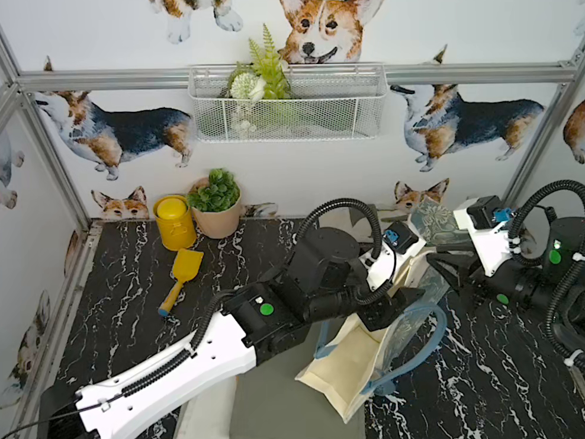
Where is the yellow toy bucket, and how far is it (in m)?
(177, 233), 1.111 m
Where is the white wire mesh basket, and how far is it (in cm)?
(330, 102), 86.0 cm
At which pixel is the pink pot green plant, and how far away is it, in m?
(215, 200), 1.088 m
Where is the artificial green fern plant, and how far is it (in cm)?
(259, 89), 83.1 cm
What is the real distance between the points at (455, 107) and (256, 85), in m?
0.505
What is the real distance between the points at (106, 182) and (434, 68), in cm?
85.1
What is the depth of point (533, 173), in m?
1.129
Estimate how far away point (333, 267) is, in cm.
48.9
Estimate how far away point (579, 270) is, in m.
0.441
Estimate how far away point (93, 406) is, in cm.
43.0
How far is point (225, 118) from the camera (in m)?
0.886
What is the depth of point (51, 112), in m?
1.016
